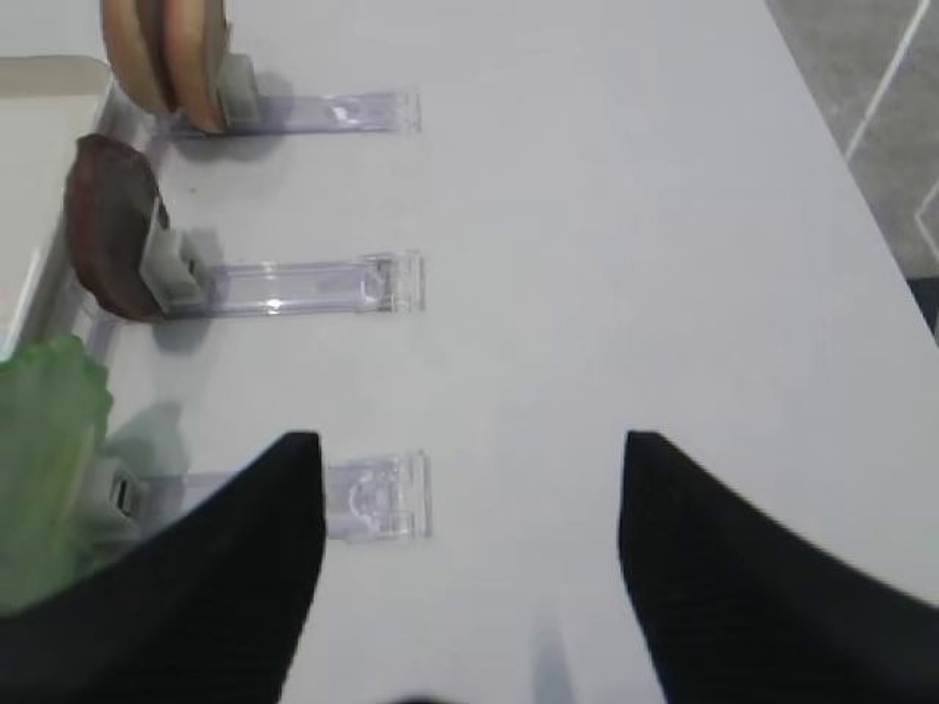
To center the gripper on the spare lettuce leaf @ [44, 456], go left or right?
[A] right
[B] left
B
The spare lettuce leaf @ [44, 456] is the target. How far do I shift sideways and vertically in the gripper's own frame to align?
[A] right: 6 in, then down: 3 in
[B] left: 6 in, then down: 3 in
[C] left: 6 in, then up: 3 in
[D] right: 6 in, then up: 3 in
B
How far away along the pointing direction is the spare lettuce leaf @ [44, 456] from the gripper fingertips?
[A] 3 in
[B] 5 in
B
